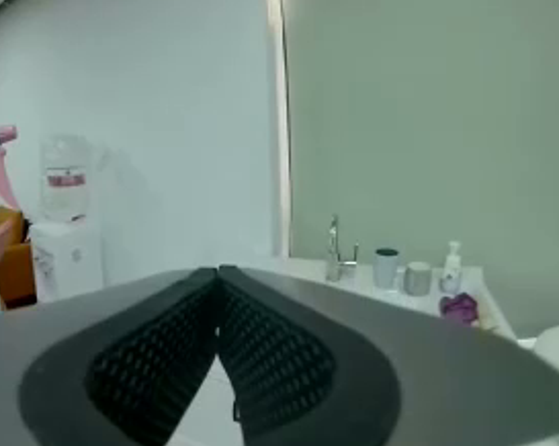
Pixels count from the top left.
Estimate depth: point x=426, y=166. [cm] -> 115.5 cm.
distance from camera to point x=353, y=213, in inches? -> 51.2 in.
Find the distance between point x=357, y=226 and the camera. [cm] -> 130.7 cm.
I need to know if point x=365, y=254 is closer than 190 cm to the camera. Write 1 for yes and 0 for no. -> 1
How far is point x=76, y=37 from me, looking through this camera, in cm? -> 147.2 cm.
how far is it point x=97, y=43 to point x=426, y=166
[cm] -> 185.5 cm.
